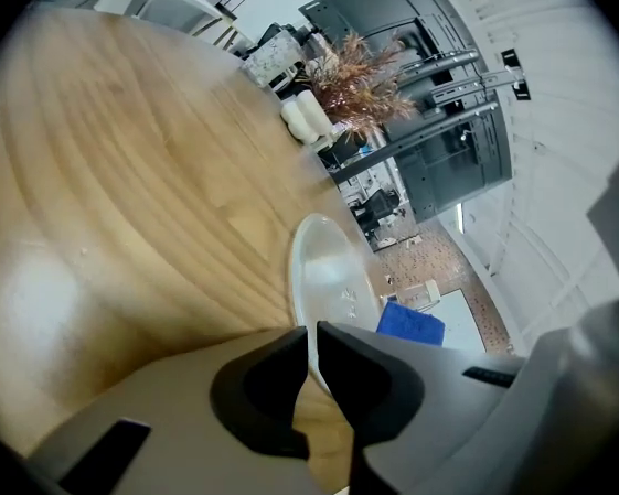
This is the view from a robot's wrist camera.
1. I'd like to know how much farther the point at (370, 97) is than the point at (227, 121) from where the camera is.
10.4cm
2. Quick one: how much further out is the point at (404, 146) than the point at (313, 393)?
40.7cm
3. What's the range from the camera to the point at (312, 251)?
17.6cm
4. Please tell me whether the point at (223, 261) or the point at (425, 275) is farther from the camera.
the point at (425, 275)
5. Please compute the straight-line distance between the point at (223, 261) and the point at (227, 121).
14.9cm
